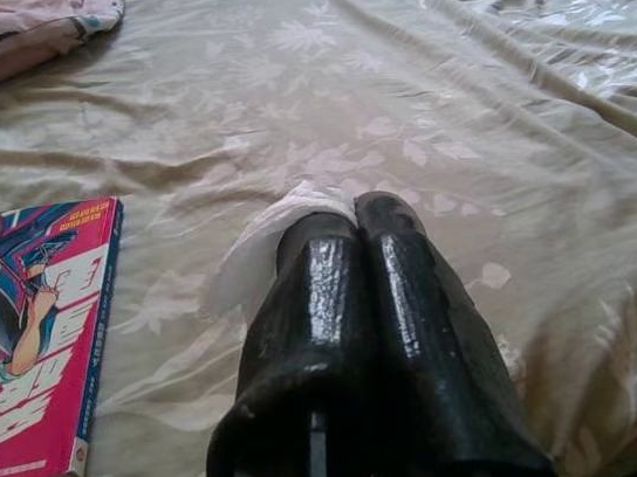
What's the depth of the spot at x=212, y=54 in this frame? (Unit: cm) 57.4 cm
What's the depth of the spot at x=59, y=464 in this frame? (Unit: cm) 23.2 cm
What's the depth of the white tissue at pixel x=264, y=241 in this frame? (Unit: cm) 11.1 cm
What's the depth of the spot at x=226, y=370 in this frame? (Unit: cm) 28.1 cm
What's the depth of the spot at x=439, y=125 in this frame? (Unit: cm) 45.3 cm
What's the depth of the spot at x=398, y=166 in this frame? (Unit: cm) 41.1 cm
